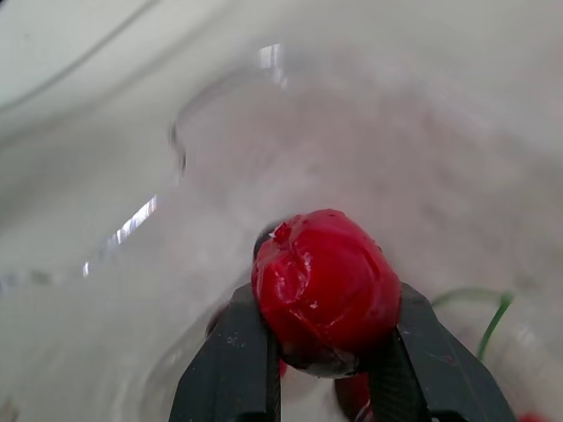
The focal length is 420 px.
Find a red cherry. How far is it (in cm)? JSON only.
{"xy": [325, 285], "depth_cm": 6.9}
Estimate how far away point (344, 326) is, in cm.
6.8
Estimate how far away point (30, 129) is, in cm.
23.3
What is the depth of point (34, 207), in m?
0.213
